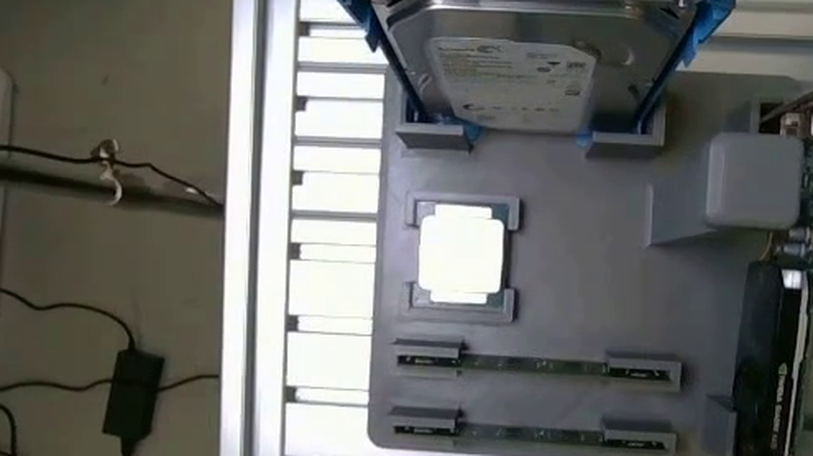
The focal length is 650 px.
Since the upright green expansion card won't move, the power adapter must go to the right in the image to meet it.
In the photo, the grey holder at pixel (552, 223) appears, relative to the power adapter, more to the right.
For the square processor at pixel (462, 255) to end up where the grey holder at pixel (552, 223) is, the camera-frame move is 4.7 cm right, 1.7 cm up and 1.0 cm forward.
